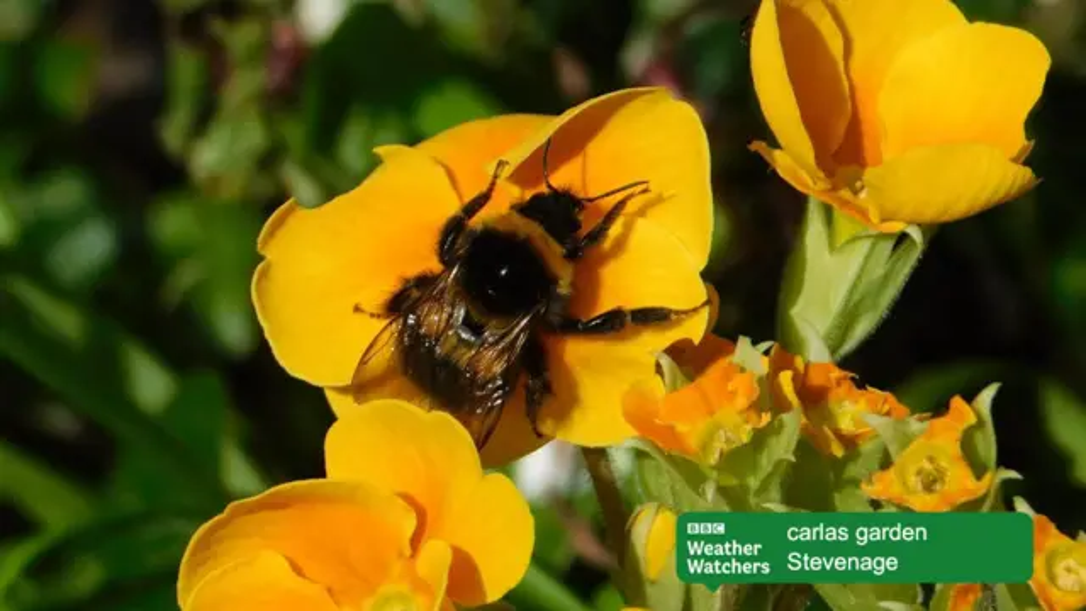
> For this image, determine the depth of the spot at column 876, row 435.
14.8cm
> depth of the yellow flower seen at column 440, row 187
16.3cm
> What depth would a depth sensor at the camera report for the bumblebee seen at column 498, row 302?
16.3cm
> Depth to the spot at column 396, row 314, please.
16.1cm
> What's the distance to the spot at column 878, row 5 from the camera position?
15.5cm
